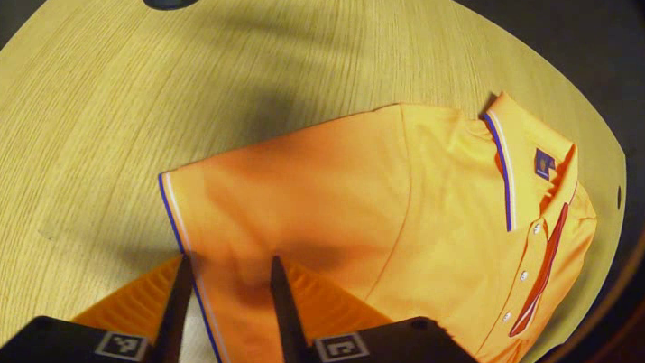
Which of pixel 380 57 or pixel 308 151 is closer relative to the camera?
pixel 308 151

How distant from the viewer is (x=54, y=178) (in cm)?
11.7

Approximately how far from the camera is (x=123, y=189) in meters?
0.131

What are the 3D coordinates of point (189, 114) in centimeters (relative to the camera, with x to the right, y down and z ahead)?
(-7.6, -4.4, 15.0)

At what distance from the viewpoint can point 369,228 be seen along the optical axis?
166mm

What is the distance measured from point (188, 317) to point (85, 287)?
6.4 cm

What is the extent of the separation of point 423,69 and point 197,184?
19.1 cm

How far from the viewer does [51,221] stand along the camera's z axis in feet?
0.368

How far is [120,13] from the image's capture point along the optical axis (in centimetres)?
14.7

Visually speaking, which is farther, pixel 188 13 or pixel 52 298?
pixel 188 13

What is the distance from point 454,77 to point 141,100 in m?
0.240

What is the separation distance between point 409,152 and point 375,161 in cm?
2.7

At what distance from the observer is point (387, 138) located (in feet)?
0.592

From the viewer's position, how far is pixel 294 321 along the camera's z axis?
0.096 m

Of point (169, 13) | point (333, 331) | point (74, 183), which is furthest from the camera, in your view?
point (169, 13)

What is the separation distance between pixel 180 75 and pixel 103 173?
86mm

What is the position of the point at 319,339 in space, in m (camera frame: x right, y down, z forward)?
(0.004, 0.055, 0.077)

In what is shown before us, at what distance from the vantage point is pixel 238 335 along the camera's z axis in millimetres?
135

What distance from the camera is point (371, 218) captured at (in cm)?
16.7

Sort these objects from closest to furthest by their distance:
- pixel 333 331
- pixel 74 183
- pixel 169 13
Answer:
1. pixel 333 331
2. pixel 74 183
3. pixel 169 13

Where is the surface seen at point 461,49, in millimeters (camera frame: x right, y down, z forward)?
(144, -129, 227)

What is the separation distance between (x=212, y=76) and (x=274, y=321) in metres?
0.170
